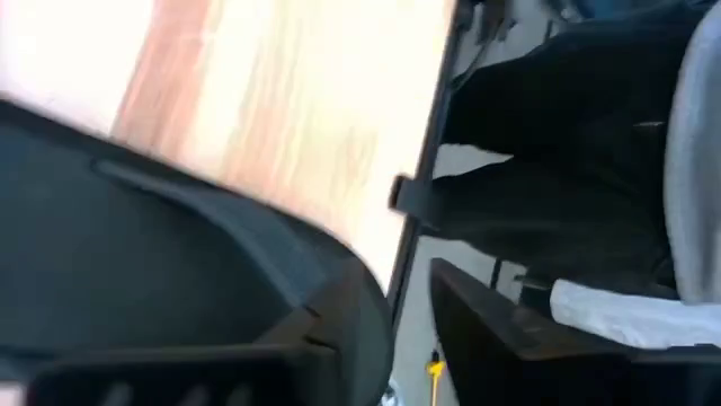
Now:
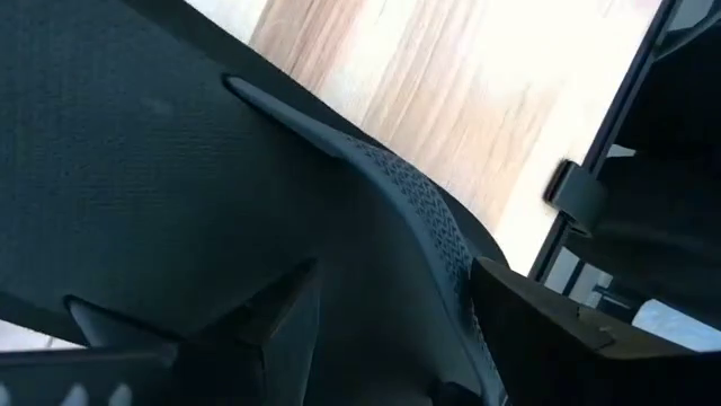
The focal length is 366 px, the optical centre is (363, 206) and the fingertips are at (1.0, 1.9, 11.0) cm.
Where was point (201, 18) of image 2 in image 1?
[67, 130]
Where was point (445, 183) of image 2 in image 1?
[300, 211]
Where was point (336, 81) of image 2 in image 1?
[190, 149]
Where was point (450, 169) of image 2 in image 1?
[301, 200]
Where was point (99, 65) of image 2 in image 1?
out of view
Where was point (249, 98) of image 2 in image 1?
[112, 176]
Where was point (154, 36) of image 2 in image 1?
[34, 146]
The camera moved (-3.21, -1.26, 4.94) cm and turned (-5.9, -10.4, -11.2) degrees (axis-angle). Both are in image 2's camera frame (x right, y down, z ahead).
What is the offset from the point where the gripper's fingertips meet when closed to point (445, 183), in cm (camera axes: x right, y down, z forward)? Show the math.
In image 1: (300, 211)
Lens distortion: small
With the camera's turn undone = (300, 211) rotated by (5.9, 10.4, 11.2) degrees = (370, 168)
Shift in x = 370 − 445 = -75 px
Pixels from centre = 370 − 363 = 7 px
Depth = (focal length × move right − pixels from centre × move ahead) / shift = (366 × (-3.21) − 7 × 4.94) / (-75) = (-1174.86 − 34.58) / (-75) = -1209.44 / (-75) = 16.1 cm
Right of the camera = (x − centre x) × depth / focal length = (445 − 363) × 16.1 / 366 = 3.6 cm
Down from the camera = (y − centre y) × depth / focal length = (183 − 206) × 16.1 / 366 = -1.0 cm
Offset = (right, down, depth) − fingertips = (3.6, -1.0, 16.1) − (1.0, 1.9, 11.0) = (2.6, -2.9, 5.1) cm
If I closed now, would that point be between the fingertips? no
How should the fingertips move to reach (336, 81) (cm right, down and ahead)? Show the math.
In image 1: (190, 149)
Lens distortion: small
With the camera's turn undone = (190, 149) rotated by (5.9, 10.4, 11.2) degrees = (279, 89)
Shift in x = 279 − 336 = -57 px
Pixels from centre = 279 − 363 = -84 px
Depth = (focal length × move right − pixels from centre × move ahead) / shift = (366 × (-3.21) − (-84) × 4.94) / (-57) = (-1174.86 − (-414.96)) / (-57) = -759.9 / (-57) = 13.3 cm
Right of the camera = (x − centre x) × depth / focal length = (336 − 363) × 13.3 / 366 = -1.0 cm
Down from the camera = (y − centre y) × depth / focal length = (81 − 206) × 13.3 / 366 = -4.5 cm
Offset = (right, down, depth) − fingertips = (-1.0, -4.5, 13.3) − (1.0, 1.9, 11.0) = (-2.0, -6.4, 2.3) cm
If I closed now, would that point be between the fingertips? no
